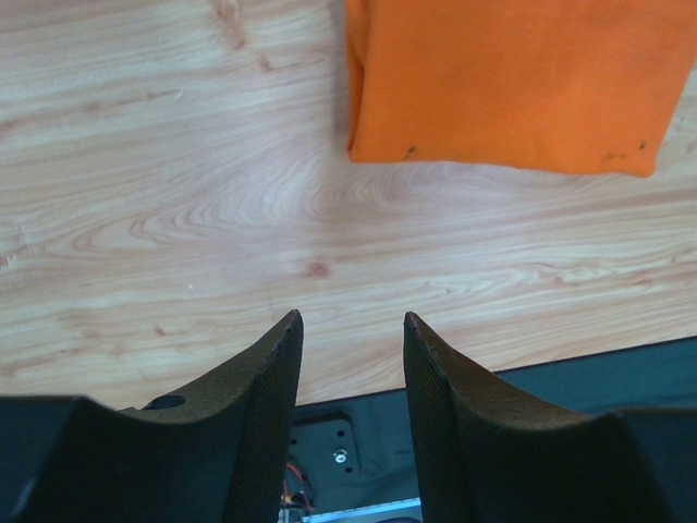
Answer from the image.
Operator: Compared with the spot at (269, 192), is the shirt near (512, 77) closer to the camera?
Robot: yes
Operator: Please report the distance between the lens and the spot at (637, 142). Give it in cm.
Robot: 28.2 centimeters
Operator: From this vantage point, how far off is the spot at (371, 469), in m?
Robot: 0.375 meters
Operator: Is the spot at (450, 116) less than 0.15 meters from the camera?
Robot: no
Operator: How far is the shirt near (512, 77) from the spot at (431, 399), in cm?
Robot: 23.0 centimeters
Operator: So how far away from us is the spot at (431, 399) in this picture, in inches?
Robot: 3.6 inches
